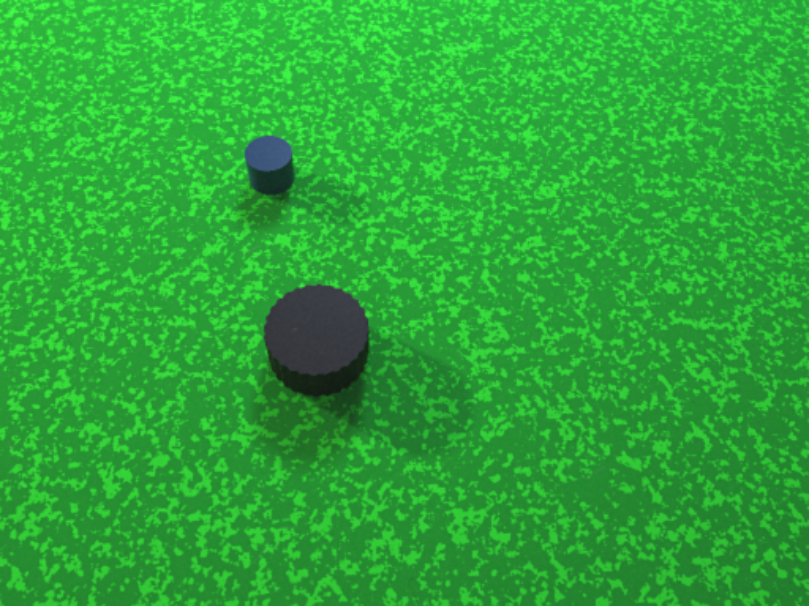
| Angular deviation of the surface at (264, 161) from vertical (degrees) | 88 |
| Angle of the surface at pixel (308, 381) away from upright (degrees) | 1 |
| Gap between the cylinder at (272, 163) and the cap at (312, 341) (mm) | 79 |
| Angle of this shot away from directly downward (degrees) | 32 |
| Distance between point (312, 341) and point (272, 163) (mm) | 115 |
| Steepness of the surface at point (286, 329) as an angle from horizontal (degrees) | 0 |
